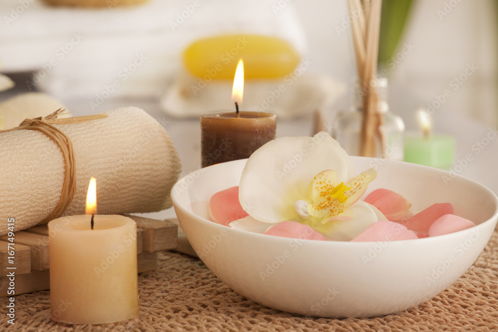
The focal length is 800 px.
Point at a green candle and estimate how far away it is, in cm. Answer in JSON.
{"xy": [429, 146], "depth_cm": 81.8}
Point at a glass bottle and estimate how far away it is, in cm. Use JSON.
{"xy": [355, 121], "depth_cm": 76.9}
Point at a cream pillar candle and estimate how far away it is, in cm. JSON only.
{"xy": [93, 270], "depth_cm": 45.4}
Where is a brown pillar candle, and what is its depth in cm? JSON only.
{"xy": [234, 135], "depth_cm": 53.7}
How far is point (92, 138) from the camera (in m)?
0.53
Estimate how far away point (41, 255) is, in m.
0.48
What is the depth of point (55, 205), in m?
0.51
